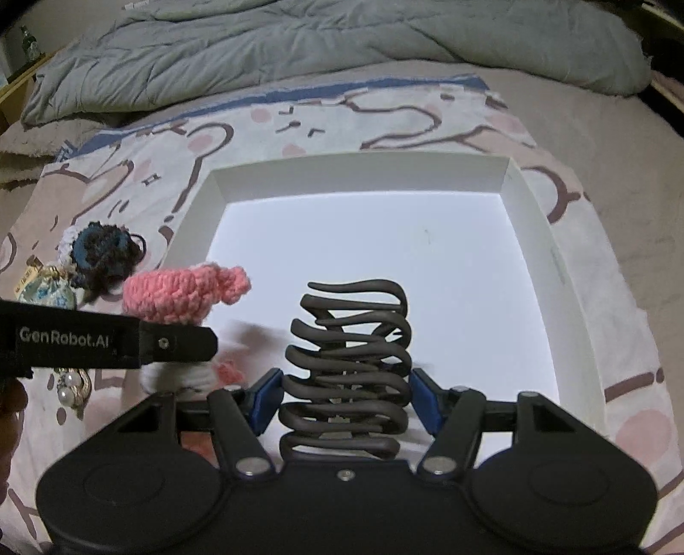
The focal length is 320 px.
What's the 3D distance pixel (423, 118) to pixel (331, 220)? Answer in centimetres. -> 23 centimetres
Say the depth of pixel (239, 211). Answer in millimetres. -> 319 millimetres
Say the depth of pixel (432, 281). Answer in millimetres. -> 256 millimetres
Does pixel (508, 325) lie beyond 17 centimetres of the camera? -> yes
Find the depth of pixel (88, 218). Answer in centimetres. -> 36 centimetres
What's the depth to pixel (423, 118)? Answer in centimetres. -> 39 centimetres
